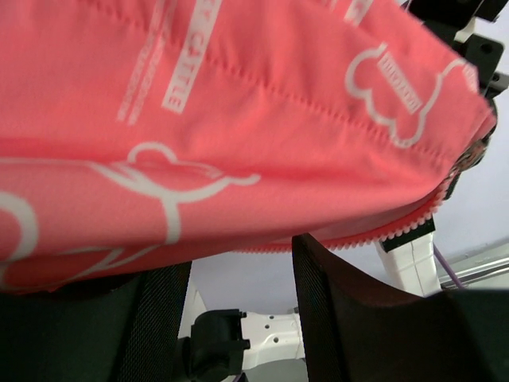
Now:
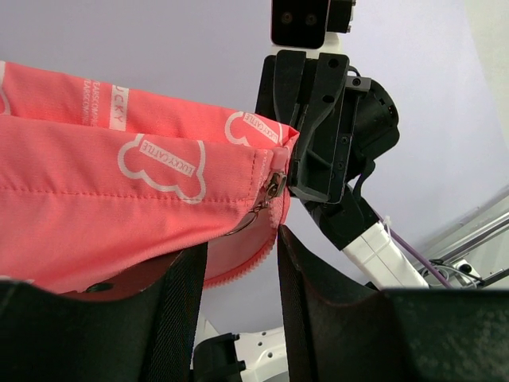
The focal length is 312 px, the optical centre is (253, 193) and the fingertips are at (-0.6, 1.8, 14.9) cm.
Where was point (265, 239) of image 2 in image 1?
[415, 208]
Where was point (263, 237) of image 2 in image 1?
[417, 206]
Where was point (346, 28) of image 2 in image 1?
[494, 16]
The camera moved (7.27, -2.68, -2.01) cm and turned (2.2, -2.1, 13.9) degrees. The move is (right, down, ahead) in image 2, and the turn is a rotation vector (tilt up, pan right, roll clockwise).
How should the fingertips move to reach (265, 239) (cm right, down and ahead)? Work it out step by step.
Match in image 1: (415, 208)
Lens distortion: small
Corrected for the turn = (415, 208) rotated by (-2.2, 2.1, -13.9) degrees = (430, 179)
Disparity in x = 430 - 265 = 165 px
Pixels from centre = 430 - 253 = 177 px
Depth = (focal length * move right - pixels from centre * move ahead) / disparity = (312 * 7.27 - 177 * (-2.01)) / 165 = (2268.24 - (-355.77)) / 165 = 2624.01 / 165 = 15.9 cm
Right of the camera = (x - centre x) * depth / focal length = (265 - 253) * 15.9 / 312 = 0.6 cm
Down from the camera = (y - centre y) * depth / focal length = (239 - 193) * 15.9 / 312 = 2.3 cm
Offset = (right, down, depth) - fingertips = (0.6, 2.3, 15.9) - (-0.6, 1.8, 14.9) = (1.2, 0.5, 1.0) cm
Would the fingertips close on that exact spot? maybe
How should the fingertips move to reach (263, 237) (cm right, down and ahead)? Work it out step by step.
Match in image 1: (417, 206)
Lens distortion: small
Corrected for the turn = (417, 206) rotated by (-2.2, 2.1, -13.9) degrees = (432, 176)
Disparity in x = 432 - 263 = 169 px
Pixels from centre = 432 - 253 = 179 px
Depth = (focal length * move right - pixels from centre * move ahead) / disparity = (312 * 7.27 - 179 * (-2.01)) / 169 = (2268.24 - (-359.79)) / 169 = 2628.03 / 169 = 15.6 cm
Right of the camera = (x - centre x) * depth / focal length = (263 - 253) * 15.6 / 312 = 0.5 cm
Down from the camera = (y - centre y) * depth / focal length = (237 - 193) * 15.6 / 312 = 2.2 cm
Offset = (right, down, depth) - fingertips = (0.5, 2.2, 15.6) - (-0.6, 1.8, 14.9) = (1.1, 0.4, 0.7) cm
Would the fingertips close on that exact spot? yes
